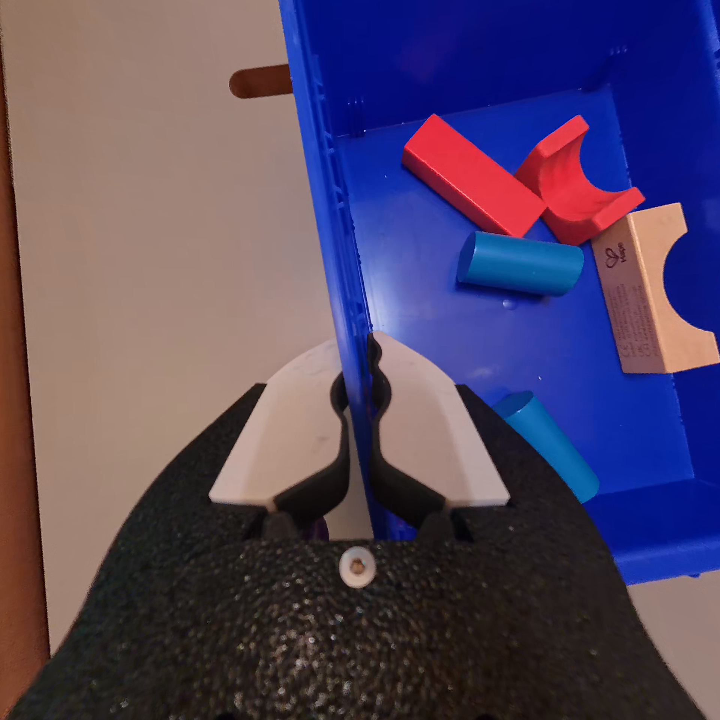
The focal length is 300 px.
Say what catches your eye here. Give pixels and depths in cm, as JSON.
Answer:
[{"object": "natural arch", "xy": [647, 288], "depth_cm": 16.5}, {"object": "teal cylinder", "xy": [545, 444], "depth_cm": 16.3}, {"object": "blue bin", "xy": [506, 58], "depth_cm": 17.1}]

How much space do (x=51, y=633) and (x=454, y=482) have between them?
29.5 cm

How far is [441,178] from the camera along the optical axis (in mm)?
183

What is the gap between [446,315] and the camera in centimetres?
19.6

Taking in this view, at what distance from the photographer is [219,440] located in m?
0.076

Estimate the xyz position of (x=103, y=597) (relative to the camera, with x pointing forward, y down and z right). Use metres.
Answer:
(0.049, 0.038, -0.041)

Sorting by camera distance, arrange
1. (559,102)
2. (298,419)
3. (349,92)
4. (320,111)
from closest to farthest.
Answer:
(298,419) → (320,111) → (349,92) → (559,102)

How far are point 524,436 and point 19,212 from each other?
35.1cm

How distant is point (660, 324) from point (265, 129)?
26.8 cm

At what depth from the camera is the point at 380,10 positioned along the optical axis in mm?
140

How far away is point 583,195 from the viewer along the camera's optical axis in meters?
0.182

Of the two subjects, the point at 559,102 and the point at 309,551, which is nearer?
the point at 309,551

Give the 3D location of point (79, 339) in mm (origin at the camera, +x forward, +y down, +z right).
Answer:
(201, -13, -187)

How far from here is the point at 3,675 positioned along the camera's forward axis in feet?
0.589

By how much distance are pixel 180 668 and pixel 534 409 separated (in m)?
0.172

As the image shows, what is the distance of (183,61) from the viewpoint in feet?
0.675

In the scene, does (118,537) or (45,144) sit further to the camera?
(45,144)

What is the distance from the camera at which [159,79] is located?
0.675 ft
